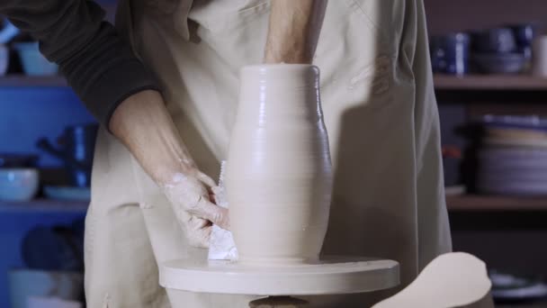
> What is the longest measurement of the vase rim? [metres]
0.11m.
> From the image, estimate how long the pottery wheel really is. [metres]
0.31m.
